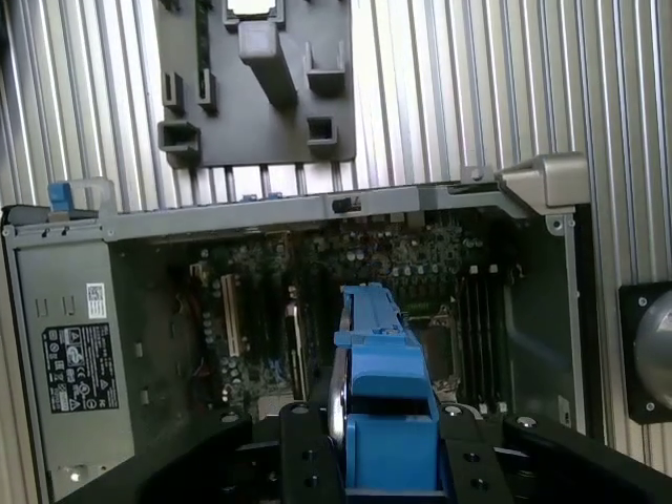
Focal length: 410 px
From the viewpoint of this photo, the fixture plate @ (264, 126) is 44 centimeters away.
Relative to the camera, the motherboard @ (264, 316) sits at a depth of 44 centimeters.
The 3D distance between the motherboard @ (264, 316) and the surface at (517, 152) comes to 33 centimeters.
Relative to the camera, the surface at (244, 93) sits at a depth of 44 centimeters.
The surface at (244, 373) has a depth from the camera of 45 centimeters.
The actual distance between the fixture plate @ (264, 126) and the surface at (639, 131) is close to 41 centimeters.
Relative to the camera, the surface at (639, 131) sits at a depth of 45 centimeters.
